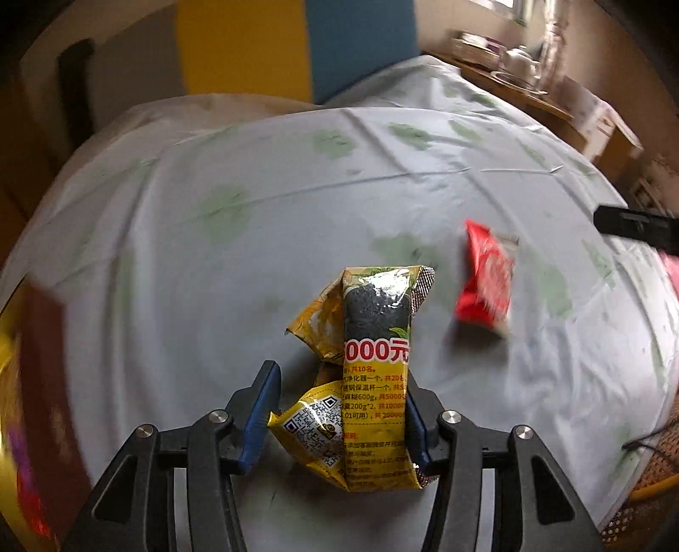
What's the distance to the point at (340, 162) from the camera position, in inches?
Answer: That's 8.7 in.
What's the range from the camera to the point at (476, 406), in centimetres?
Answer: Close to 12.2 cm.
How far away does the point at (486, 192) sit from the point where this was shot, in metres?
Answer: Estimated at 0.213 m.
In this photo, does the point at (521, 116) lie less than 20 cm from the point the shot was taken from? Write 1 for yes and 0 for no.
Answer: 0
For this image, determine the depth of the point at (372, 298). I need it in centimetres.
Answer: It's about 10.2 cm away.
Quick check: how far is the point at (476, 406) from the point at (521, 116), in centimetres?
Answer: ~66.9 cm
